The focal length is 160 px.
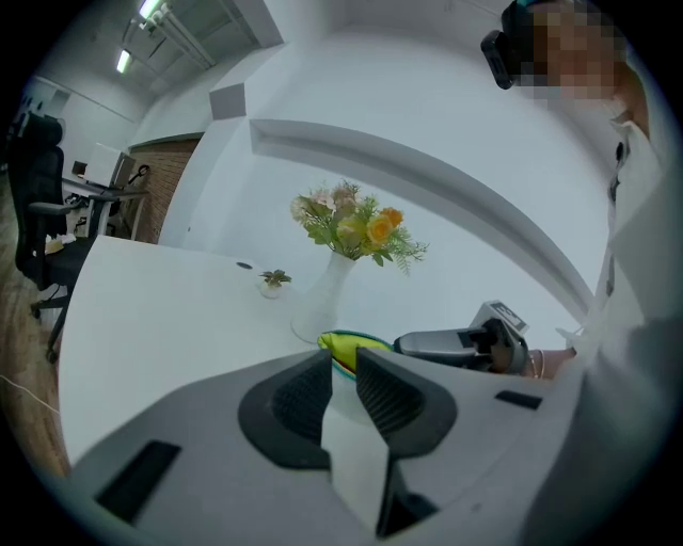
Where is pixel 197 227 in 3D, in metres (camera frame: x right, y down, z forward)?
(-0.850, -0.267, 0.743)

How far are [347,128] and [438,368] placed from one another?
0.852 metres

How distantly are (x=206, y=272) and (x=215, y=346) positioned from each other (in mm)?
297

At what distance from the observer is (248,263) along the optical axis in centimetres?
65.2

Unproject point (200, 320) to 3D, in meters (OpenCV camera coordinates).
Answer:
(-0.248, 0.083, 0.222)

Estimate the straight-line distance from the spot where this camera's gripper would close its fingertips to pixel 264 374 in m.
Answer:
0.063

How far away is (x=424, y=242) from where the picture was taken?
66.9cm

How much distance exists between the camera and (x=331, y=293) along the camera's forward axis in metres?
0.327

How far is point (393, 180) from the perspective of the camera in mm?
693

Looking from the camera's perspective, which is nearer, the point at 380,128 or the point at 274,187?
the point at 380,128

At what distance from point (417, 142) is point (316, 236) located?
61.2 cm

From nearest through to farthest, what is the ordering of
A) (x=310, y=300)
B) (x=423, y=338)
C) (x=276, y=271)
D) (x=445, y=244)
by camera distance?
(x=423, y=338) → (x=310, y=300) → (x=276, y=271) → (x=445, y=244)

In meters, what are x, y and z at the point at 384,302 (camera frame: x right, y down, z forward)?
(0.188, 0.131, 0.697)

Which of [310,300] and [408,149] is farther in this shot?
[408,149]

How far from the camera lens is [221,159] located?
67.8 centimetres

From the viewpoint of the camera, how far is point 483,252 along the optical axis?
24.20 inches

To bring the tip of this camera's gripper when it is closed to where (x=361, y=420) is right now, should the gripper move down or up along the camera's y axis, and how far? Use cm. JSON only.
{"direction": "down", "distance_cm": 16.2}

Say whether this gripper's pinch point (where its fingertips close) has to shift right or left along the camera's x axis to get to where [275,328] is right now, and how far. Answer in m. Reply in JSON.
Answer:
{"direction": "left", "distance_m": 0.151}

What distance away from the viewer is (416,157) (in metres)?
0.562

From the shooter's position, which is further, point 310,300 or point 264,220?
point 264,220

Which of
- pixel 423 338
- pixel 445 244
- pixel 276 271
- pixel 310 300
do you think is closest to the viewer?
pixel 423 338

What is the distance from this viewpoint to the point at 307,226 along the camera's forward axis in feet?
1.051

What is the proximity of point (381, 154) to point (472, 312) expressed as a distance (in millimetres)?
864

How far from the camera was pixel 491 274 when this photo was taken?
607 millimetres

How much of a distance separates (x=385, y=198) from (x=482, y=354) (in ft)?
2.365

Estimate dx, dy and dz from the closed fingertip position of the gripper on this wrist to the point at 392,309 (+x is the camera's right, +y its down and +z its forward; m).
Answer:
(0.214, 0.111, 0.581)

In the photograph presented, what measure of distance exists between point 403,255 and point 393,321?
1.685 ft
